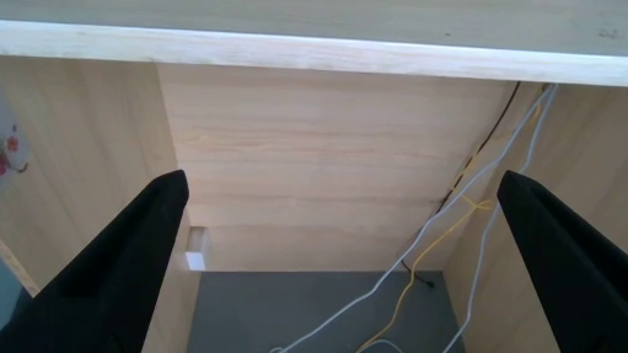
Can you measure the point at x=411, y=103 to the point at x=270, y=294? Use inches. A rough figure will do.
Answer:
24 in
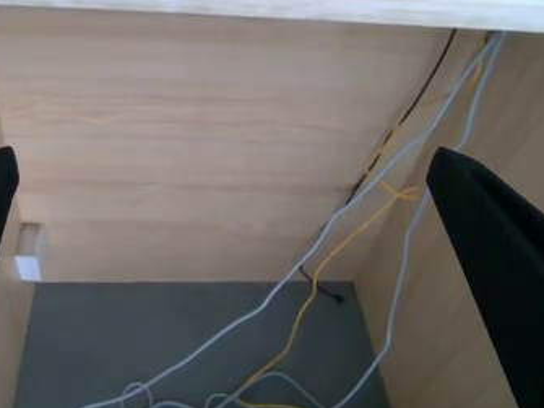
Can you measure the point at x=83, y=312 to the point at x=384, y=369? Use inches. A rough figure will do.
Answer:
23 in
